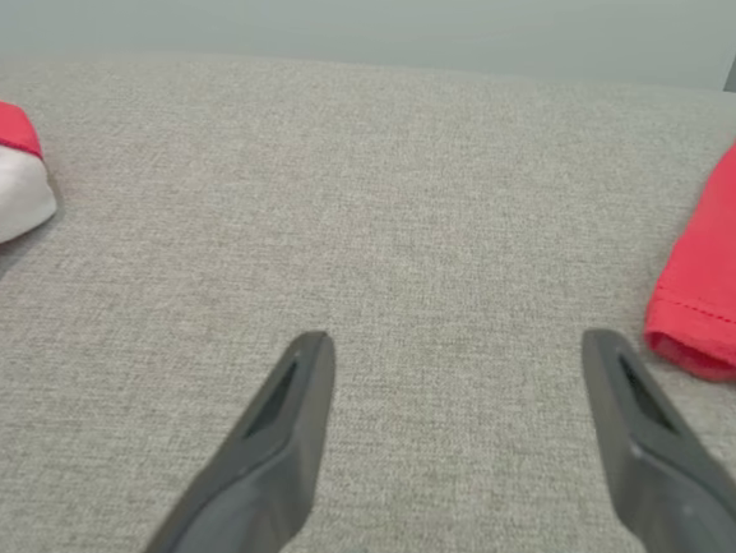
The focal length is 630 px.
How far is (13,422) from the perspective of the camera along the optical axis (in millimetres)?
177

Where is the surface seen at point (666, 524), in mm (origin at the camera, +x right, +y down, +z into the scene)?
(34, 29, 66)

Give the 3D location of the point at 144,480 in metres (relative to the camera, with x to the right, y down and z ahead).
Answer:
(-0.054, 0.050, 0.161)

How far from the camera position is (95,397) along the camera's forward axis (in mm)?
181

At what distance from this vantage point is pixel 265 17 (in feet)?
2.167

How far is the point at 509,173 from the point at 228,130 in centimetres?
13.2

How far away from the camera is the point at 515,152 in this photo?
283mm

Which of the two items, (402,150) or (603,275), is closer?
(603,275)

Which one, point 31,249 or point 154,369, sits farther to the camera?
point 31,249

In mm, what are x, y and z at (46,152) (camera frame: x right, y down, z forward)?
(-136, -53, 293)

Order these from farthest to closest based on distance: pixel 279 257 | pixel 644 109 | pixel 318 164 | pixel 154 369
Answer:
pixel 644 109, pixel 318 164, pixel 279 257, pixel 154 369

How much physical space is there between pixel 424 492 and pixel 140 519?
2.63 inches

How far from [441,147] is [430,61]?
0.411m

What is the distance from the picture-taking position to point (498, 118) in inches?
12.49

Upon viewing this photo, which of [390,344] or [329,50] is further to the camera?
[329,50]

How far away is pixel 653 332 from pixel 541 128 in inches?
6.41

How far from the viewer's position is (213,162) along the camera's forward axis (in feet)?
0.910

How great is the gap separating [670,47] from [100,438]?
0.649m

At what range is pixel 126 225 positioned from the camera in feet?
0.797

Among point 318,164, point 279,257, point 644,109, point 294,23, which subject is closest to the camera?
point 279,257

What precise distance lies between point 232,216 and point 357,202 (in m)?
0.047

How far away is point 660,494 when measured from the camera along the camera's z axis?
6.9 centimetres

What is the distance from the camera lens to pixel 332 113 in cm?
32.1
